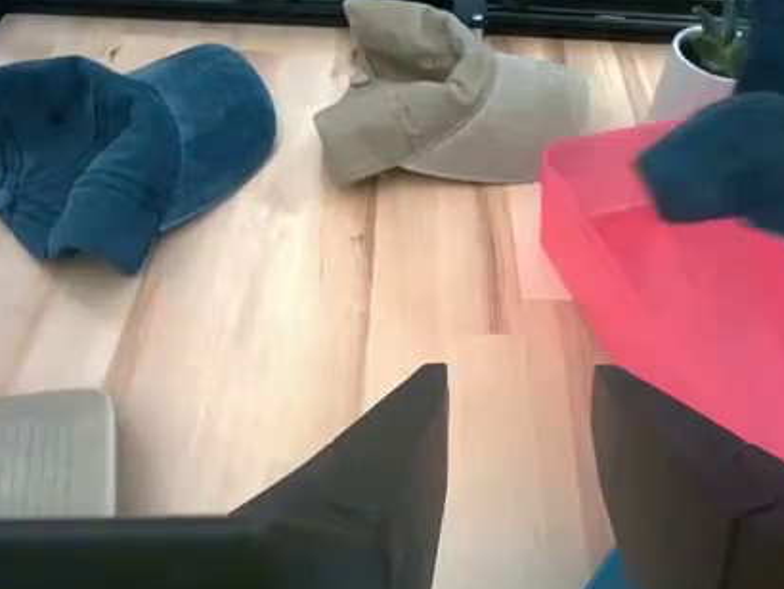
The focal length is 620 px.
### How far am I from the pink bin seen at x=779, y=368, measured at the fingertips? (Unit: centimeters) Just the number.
30.7

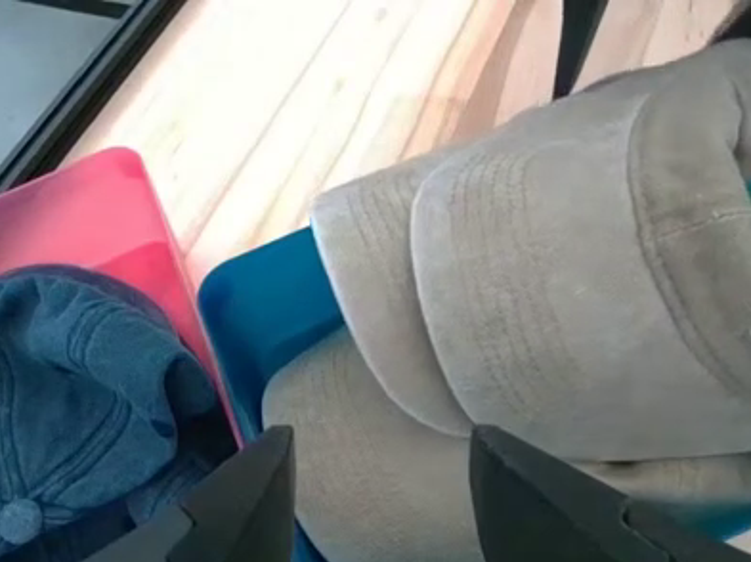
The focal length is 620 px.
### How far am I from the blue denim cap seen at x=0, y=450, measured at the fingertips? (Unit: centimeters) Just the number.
21.6

